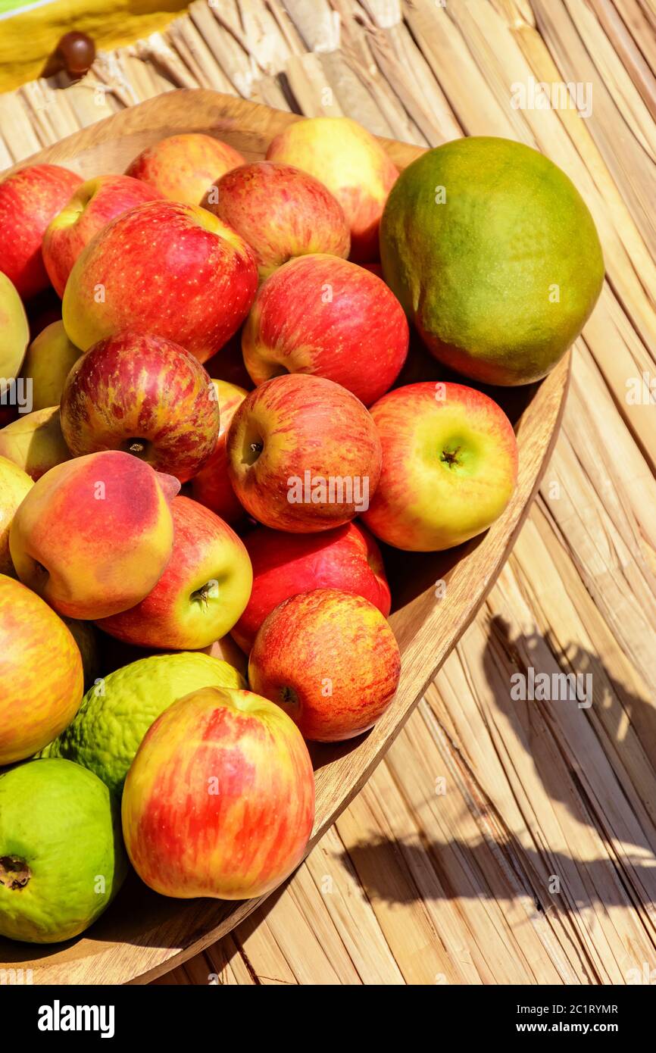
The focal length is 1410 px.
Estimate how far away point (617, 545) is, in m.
0.745
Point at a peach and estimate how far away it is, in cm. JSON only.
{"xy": [94, 534], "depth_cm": 53.4}
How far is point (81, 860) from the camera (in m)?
0.534
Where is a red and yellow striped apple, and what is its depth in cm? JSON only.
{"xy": [219, 797], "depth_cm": 51.7}
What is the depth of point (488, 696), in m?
0.726
